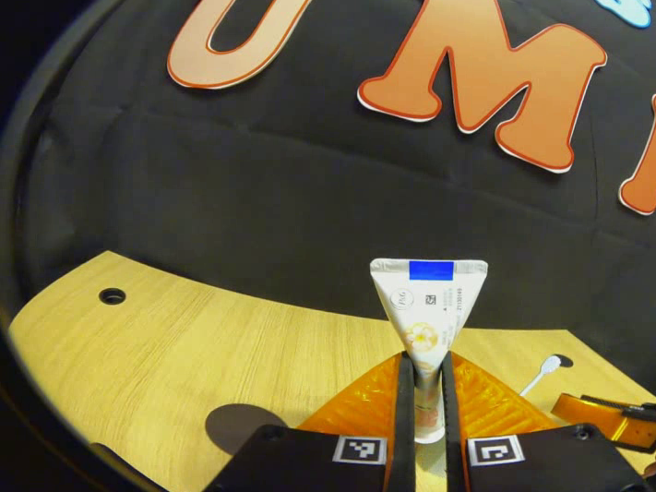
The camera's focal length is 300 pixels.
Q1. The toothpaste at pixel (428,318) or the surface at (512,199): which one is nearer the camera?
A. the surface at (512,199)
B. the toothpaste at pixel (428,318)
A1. B

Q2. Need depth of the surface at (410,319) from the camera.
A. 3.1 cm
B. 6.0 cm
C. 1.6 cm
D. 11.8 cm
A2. D

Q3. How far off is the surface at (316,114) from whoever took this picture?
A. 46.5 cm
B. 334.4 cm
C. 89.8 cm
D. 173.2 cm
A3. A

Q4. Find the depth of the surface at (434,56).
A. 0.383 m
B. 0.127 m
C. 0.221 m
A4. A

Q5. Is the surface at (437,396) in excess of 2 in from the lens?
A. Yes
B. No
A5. A

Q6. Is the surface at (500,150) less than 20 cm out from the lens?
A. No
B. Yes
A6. A

